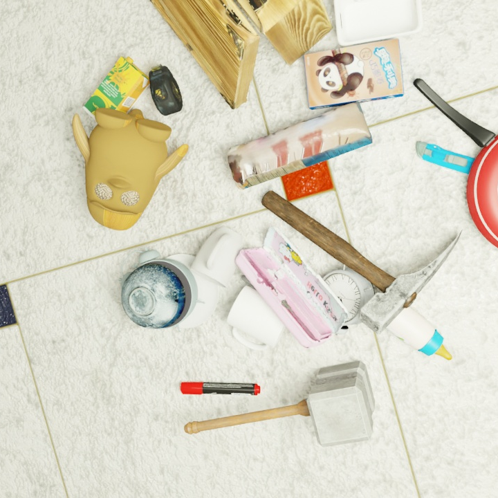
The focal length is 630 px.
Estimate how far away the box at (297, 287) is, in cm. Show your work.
Edge pixels: (255, 247), (328, 338)
Actual size across the line of sight ≈ 19.0 cm
Size in the image = √((328 − 255)² + (338 − 247)²) = 117 px
Depth = focal length × actual size / size in the image = 630 × 19.0 / 117 = 102.3 cm
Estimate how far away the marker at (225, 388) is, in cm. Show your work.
Edge pixels: (180, 387), (260, 388)
Actual size across the line of sight ≈ 14.4 cm
Size in the image = √((260 − 180)² + (388 − 387)²) = 80 px
Depth = focal length × actual size / size in the image = 630 × 14.4 / 80 = 113.4 cm
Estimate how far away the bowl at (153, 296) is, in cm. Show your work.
Edge pixels: (153, 263), (153, 328)
Actual size across the line of sight ≈ 10.9 cm
Size in the image = 328 − 263 = 65 px
Depth = focal length × actual size / size in the image = 630 × 10.9 / 65 = 105.6 cm
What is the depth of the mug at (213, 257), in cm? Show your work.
Edge pixels: (232, 229), (209, 277)
Actual size across the line of sight ≈ 9.0 cm
Size in the image = √((232 − 209)² + (277 − 229)²) = 53 px
Depth = focal length × actual size / size in the image = 630 × 9.0 / 53 = 107.0 cm
